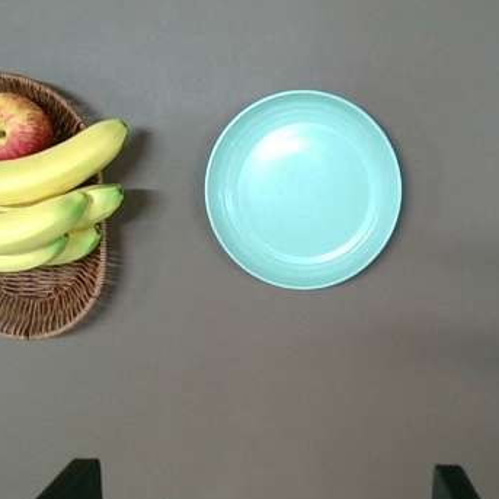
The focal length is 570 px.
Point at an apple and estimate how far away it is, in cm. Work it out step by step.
Pixel: (8, 127)
Opposite edges: (9, 93), (9, 159)
Size in the image = 159 - 93 = 66 px
Physical size ~ 6.2 cm
Distance from the camera = focal length * physical size / size in the image = 570 * 6.2 / 66 = 53.5 cm
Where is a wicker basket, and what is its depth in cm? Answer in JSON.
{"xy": [29, 303], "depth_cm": 63.4}
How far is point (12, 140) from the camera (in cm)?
53.4
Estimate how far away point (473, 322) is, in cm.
60.6
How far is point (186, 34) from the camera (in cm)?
56.8
